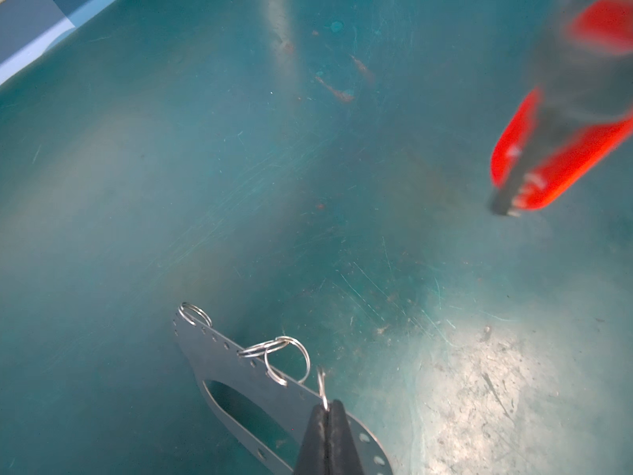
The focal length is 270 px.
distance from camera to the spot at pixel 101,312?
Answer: 0.211 m.
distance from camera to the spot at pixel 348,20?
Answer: 0.367 m.
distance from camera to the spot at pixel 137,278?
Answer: 0.222 m.
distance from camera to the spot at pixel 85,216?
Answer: 0.254 m.
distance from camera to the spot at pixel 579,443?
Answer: 0.151 m.
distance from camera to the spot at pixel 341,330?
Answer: 0.192 m.
